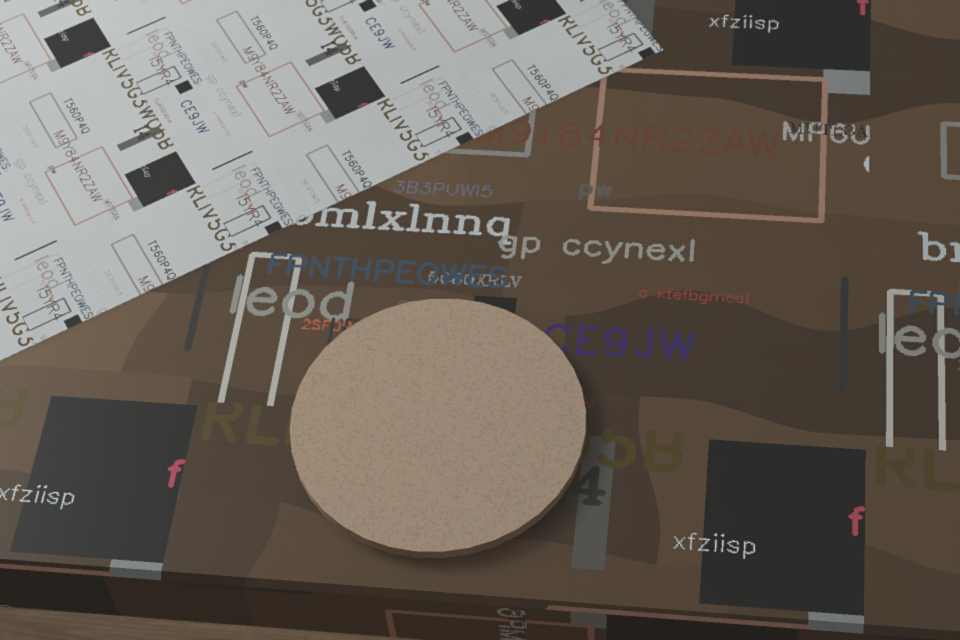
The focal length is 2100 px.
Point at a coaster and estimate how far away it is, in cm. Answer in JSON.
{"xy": [438, 428], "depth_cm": 62.3}
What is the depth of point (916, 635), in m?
0.58
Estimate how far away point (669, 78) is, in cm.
70.0
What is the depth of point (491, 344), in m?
0.64
